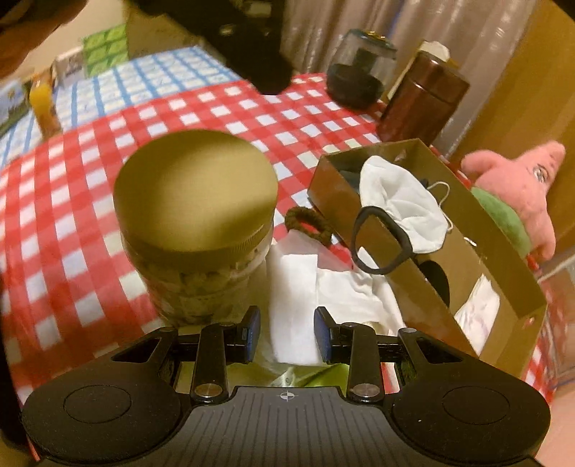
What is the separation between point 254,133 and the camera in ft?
1.232

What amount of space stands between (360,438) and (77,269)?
28.1 centimetres

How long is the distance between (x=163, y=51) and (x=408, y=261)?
65.40 inches

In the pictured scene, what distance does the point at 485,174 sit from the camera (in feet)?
1.126

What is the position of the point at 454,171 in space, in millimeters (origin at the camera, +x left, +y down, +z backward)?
(-353, -162, -472)

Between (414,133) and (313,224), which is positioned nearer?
(313,224)

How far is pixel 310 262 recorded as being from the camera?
0.203 meters

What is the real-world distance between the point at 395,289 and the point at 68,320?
32.0 cm

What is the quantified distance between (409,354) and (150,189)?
5.20 inches

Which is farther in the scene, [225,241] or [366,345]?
[225,241]

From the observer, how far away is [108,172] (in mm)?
277

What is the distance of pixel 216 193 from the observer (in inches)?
5.08

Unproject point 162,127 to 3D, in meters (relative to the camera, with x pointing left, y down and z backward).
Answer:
(0.184, -0.179, -0.340)

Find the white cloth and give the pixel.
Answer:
(306, 284)

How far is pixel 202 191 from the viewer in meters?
0.128

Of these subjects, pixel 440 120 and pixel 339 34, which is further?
pixel 339 34

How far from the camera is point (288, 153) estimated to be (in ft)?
1.204

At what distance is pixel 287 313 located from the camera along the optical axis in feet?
0.546
